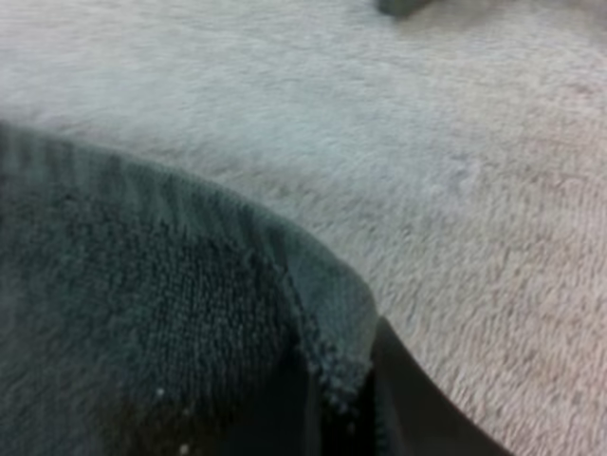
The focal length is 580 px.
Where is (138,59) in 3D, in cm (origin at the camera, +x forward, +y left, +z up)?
(22.5, 6.6, 6.9)

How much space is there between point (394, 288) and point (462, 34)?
0.098 m

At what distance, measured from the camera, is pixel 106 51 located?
0.227 m

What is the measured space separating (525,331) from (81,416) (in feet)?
0.481

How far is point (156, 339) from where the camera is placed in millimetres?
192

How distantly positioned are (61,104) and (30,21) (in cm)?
4.1

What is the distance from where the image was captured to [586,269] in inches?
7.45

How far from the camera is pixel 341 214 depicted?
202mm

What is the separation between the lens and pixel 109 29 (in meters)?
0.229

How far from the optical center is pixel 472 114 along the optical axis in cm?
20.6

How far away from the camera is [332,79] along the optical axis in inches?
8.45

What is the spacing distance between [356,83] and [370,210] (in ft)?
0.161

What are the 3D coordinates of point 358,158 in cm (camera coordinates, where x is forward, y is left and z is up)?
(20.6, -1.7, 2.8)

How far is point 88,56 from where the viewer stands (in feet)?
0.745

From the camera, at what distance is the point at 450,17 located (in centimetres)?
21.6

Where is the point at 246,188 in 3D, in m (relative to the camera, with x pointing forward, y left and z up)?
(0.208, 0.023, 0.017)

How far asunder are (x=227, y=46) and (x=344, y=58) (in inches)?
1.79

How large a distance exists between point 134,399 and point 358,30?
0.153 meters
